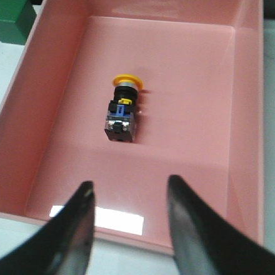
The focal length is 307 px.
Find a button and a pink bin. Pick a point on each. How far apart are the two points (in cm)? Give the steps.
Button: at (122, 108), depth ≈ 34.8 cm
Pink bin: at (11, 104), depth ≈ 30.1 cm
Gap across the image ≈ 10.7 cm
Depth gap = 34.8 − 30.1 = 4.7 cm
Total distance = √(gap across the image² + depth gap²) = √(10.7² + 4.7²) = 11.7 cm
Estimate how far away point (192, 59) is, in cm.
41.4
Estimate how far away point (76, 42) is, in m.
0.432
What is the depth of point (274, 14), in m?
0.432
